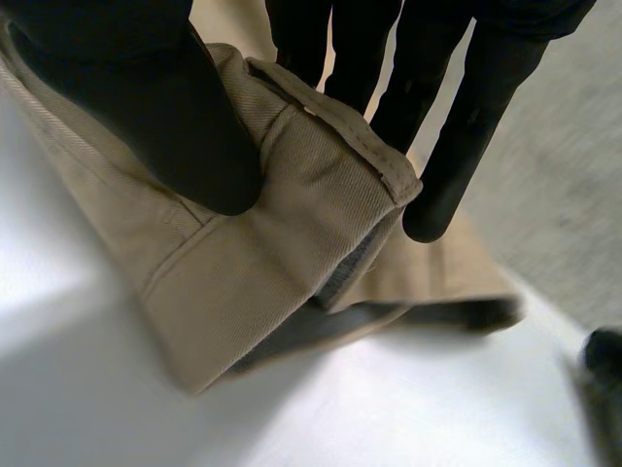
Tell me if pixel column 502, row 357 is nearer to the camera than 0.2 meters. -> no
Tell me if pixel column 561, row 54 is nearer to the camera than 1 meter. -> yes
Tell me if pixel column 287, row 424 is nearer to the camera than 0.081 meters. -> no
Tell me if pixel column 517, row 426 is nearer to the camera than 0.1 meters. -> no
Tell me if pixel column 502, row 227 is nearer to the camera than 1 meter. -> yes
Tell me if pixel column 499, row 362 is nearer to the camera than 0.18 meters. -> no
